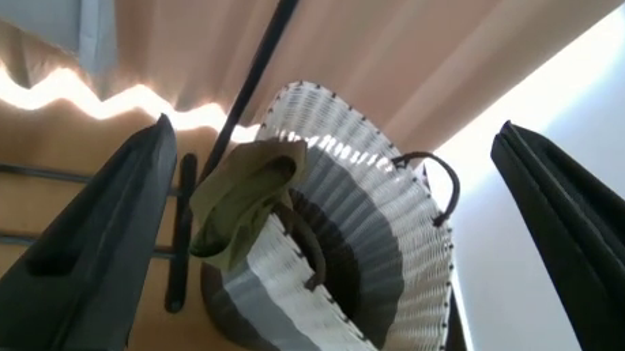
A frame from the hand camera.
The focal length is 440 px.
- pixel (496, 11) depth value: 93.6cm
- distance from camera to pixel (463, 78): 109.4cm
- pixel (403, 270) or pixel (63, 114) farther away: Pixel (63, 114)
- depth at pixel (229, 328): 92.9cm
